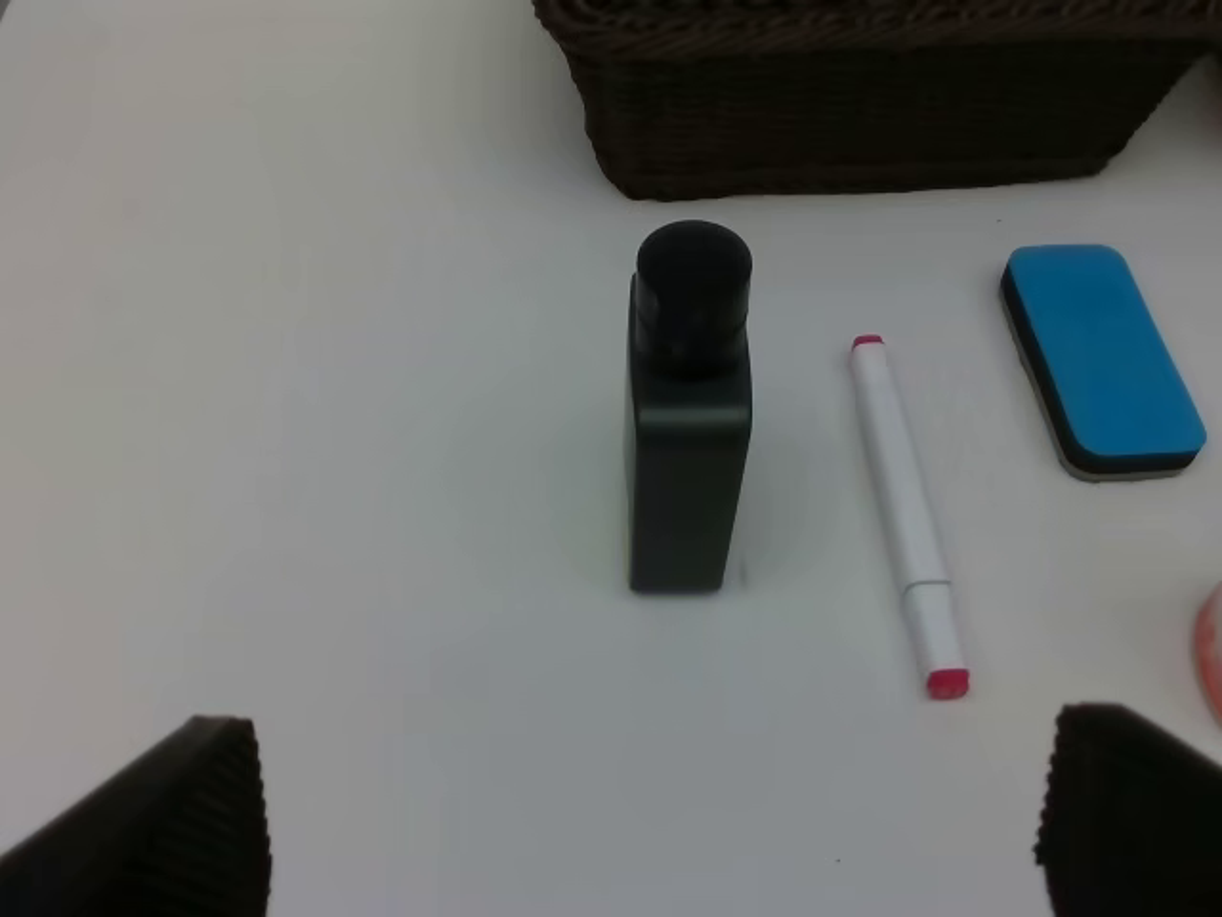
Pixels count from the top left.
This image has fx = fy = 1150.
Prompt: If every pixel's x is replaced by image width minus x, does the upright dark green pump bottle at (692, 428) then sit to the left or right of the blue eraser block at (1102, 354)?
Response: Right

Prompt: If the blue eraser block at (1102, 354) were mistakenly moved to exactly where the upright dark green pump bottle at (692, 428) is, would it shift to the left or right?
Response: Left

